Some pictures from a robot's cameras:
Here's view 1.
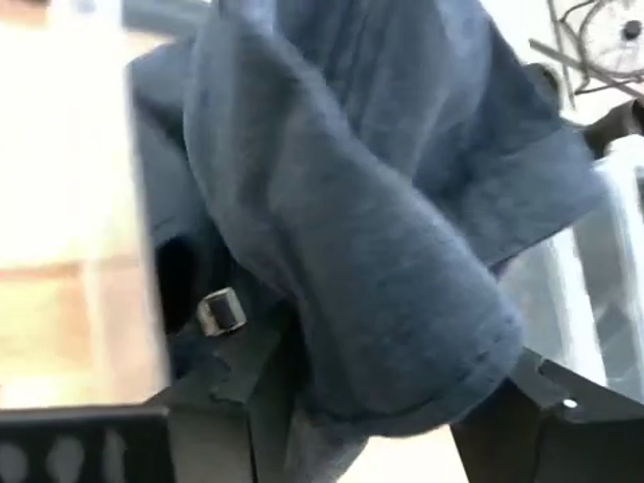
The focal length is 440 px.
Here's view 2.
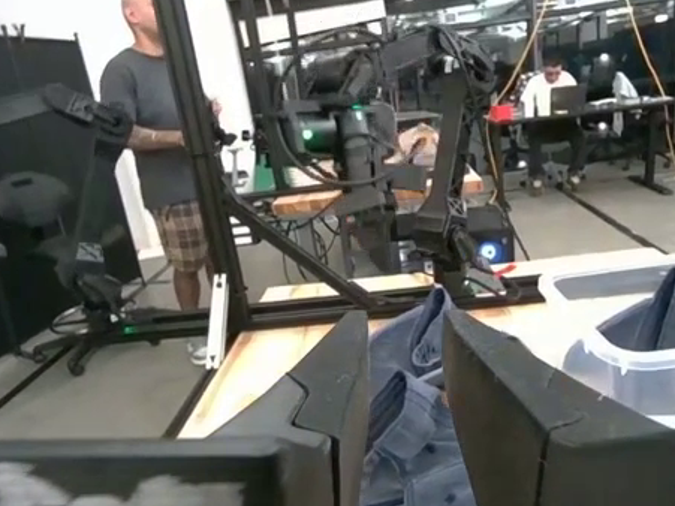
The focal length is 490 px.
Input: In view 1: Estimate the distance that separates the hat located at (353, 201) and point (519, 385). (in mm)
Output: It's about 39 millimeters.
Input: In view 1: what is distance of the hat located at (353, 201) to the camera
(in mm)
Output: About 75 millimeters.
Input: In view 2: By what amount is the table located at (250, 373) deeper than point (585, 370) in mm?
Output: Depth difference is 310 millimeters.
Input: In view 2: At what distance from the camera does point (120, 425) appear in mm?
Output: 2126 millimeters or so.
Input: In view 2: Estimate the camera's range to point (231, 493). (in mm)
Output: Looks like 34 millimeters.
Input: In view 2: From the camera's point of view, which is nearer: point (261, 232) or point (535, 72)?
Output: Point (261, 232) is closer.
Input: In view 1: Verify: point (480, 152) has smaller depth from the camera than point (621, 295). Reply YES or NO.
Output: YES.
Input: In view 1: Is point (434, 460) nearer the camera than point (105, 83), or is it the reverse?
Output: Point (105, 83), it seems.
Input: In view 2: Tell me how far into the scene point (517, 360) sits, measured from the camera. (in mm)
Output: It's roughly 78 millimeters from the lens.
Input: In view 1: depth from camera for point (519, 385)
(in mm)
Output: Depth: 66 millimeters.
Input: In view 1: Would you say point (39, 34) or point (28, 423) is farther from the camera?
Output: Point (39, 34) lies farther out.
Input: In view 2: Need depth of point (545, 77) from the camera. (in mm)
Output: I'd estimate 4421 millimeters.
